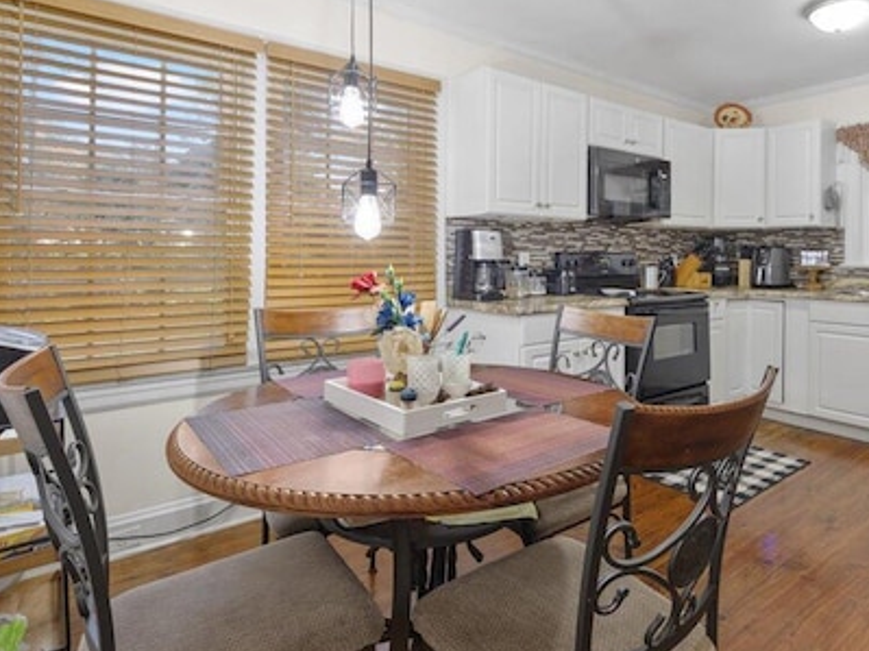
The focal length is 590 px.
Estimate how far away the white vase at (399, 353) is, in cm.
143.4
